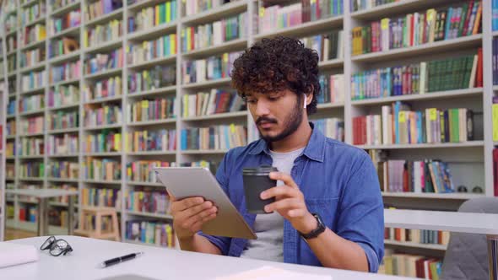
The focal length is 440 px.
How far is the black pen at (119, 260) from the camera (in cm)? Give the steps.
Opposite edges: (101, 265), (141, 252)
True span across the line of sight ≈ 10.3 cm
Span in the image = √((141 − 101)² + (265 − 252)²) = 42 px
Depth = focal length × true span ÷ span in the image = 440 × 10.3 ÷ 42 = 107.9 cm
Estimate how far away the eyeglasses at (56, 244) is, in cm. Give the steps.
Opposite edges: (46, 239), (71, 251)
True span across the line of sight ≈ 8.2 cm
Span in the image = √((71 − 46)² + (251 − 239)²) = 28 px
Depth = focal length × true span ÷ span in the image = 440 × 8.2 ÷ 28 = 128.9 cm
